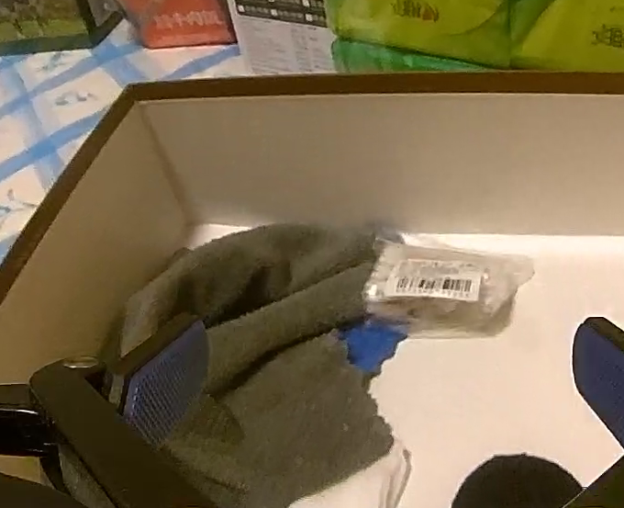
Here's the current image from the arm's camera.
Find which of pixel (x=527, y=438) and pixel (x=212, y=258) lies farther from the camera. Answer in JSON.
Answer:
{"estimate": "pixel (x=212, y=258)"}
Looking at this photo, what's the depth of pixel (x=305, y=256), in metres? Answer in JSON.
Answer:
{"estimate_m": 0.413}
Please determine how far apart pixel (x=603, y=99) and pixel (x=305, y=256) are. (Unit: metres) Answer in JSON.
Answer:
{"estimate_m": 0.194}
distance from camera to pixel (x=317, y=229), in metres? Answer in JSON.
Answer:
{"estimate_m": 0.428}
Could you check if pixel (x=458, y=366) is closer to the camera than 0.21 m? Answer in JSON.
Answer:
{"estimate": false}
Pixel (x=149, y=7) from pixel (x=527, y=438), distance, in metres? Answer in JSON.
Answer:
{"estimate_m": 0.537}
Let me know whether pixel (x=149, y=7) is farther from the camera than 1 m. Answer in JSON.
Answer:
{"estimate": false}
